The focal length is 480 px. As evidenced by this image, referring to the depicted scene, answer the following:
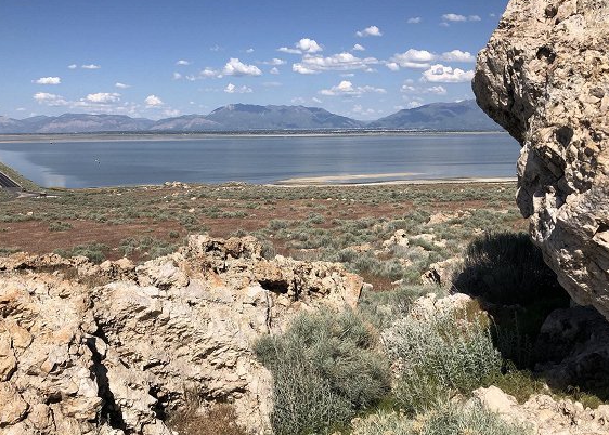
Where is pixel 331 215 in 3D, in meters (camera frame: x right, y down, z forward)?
(1.90, -0.10, 34.80)

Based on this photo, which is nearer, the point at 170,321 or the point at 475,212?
the point at 170,321

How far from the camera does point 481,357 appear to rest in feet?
21.1

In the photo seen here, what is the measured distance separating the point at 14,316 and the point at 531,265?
9444mm

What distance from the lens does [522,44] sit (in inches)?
265

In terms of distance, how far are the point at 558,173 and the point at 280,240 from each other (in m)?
20.5

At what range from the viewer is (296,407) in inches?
228

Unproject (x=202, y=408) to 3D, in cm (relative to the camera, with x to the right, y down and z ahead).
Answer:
(-133, 248, 615)

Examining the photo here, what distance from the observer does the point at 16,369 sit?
4.87 m

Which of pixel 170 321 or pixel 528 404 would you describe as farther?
pixel 170 321

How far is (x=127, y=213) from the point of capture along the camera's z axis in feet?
125

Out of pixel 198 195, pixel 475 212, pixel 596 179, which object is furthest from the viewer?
pixel 198 195

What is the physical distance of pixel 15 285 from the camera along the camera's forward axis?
582cm

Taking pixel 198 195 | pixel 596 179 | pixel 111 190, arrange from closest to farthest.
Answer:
pixel 596 179 < pixel 198 195 < pixel 111 190

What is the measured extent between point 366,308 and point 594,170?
17.9ft

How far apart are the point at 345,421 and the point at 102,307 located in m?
3.42

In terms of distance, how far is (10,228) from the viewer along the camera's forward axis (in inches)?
1308

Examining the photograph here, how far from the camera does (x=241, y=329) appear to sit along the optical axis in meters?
6.82

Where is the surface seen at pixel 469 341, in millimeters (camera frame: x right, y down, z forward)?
(2309, 1740, 6773)

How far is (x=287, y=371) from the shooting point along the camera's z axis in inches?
245

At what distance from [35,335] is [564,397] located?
19.5ft

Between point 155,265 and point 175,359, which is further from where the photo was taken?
point 155,265

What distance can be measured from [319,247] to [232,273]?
14.7 metres
